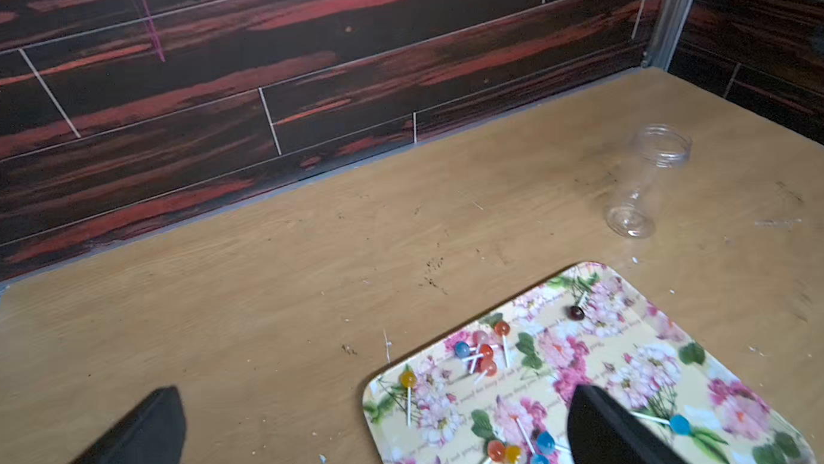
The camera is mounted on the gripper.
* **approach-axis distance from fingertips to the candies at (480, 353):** 21.3 cm
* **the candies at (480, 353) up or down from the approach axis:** down
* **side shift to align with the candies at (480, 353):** 10.8 cm to the right
